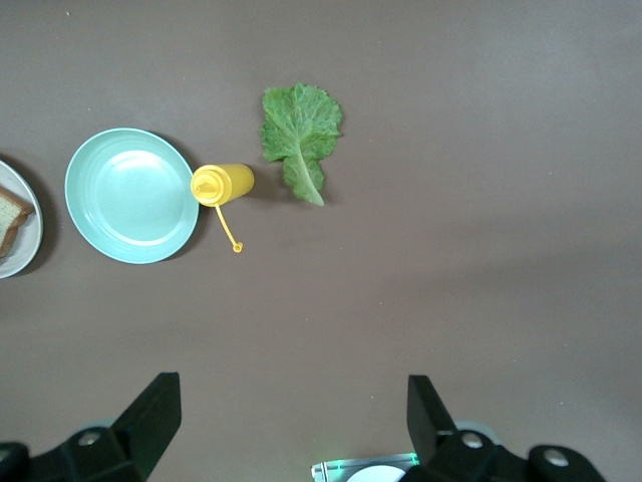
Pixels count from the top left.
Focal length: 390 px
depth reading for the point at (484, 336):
24.5 inches
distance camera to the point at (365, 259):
23.6 inches
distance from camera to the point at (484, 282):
23.7 inches
